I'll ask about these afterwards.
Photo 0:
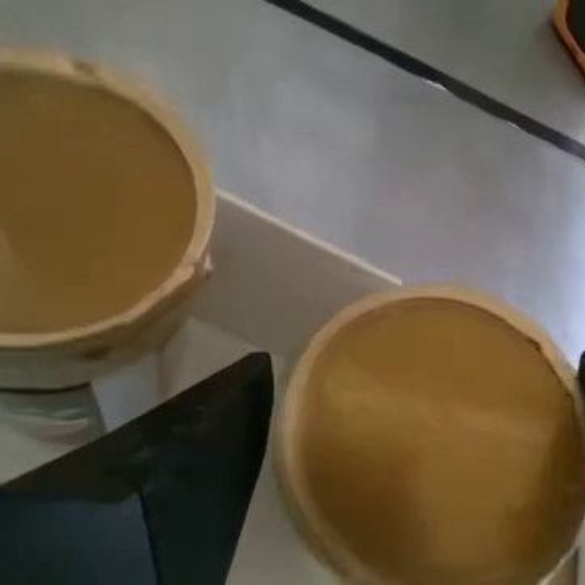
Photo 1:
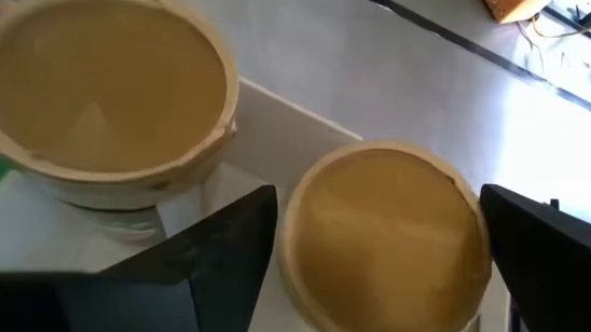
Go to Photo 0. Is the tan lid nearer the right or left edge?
right
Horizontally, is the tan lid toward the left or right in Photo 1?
right
